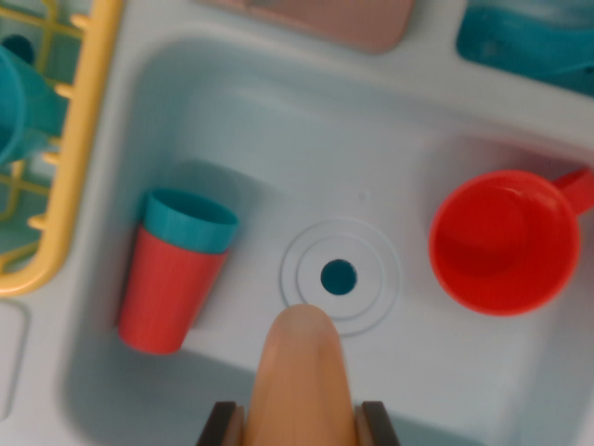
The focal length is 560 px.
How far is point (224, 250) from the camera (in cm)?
25.4
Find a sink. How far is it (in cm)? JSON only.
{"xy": [278, 139], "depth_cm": 27.0}
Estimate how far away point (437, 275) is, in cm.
22.9
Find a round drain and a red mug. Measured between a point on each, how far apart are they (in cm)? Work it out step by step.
Round drain: pixel (339, 277), depth ≈ 28.0 cm
Red mug: pixel (503, 242), depth ≈ 26.5 cm
Offset across the image ≈ 7.7 cm
Depth offset = 28.0 − 26.5 = 1.5 cm
Distance = √(offset across the image² + depth offset²) = √(7.7² + 1.5²) = 7.8 cm
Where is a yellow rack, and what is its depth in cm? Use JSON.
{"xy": [79, 149], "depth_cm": 20.8}
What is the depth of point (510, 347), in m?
0.276
